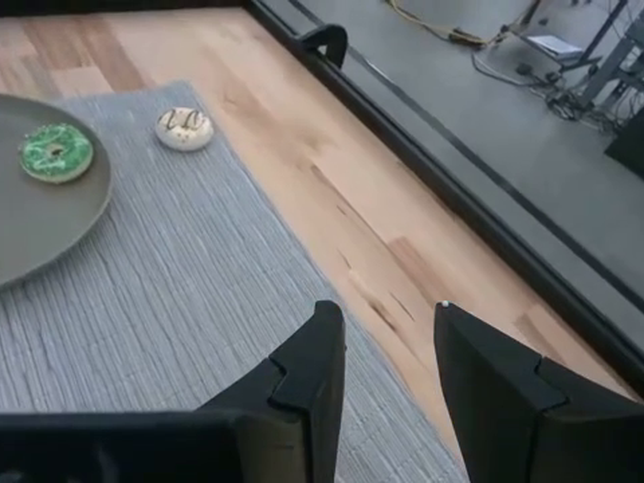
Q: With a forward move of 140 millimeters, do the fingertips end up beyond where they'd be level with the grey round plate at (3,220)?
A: nope
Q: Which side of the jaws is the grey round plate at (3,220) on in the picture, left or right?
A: left
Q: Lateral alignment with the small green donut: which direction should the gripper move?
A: left
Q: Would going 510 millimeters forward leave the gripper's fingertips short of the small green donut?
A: nope
